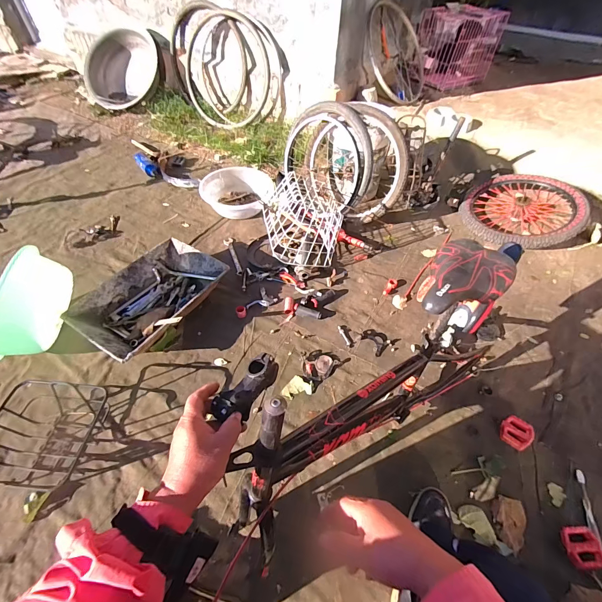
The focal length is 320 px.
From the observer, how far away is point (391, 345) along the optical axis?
1073 millimetres

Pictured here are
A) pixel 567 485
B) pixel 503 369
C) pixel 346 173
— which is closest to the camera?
pixel 567 485

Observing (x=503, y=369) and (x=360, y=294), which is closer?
(x=503, y=369)

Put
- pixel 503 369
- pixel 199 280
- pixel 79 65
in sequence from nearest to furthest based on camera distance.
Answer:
pixel 503 369
pixel 199 280
pixel 79 65

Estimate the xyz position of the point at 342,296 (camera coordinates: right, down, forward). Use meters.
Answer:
(0.160, -0.018, 1.210)

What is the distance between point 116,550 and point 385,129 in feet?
4.544

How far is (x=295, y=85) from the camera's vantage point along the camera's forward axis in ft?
5.856

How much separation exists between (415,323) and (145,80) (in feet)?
6.977

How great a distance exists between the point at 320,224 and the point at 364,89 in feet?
3.796

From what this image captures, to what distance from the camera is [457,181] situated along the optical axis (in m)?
1.661

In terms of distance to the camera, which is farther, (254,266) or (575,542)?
(254,266)

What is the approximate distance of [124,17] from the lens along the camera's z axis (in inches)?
72.52

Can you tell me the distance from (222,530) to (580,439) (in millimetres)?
996

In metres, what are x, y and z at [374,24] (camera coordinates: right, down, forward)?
(0.421, -1.584, 1.812)

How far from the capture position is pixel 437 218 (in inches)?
59.20

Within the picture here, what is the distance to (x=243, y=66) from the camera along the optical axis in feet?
5.974

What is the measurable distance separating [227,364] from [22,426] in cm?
58.2

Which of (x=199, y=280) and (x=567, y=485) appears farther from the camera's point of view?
(x=199, y=280)

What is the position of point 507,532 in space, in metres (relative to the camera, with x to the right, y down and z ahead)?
(0.483, 0.542, 0.740)

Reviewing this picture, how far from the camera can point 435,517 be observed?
28.12 inches

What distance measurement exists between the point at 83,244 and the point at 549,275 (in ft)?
6.222

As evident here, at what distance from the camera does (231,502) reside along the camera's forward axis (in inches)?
31.13

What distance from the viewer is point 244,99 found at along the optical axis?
193.4 centimetres
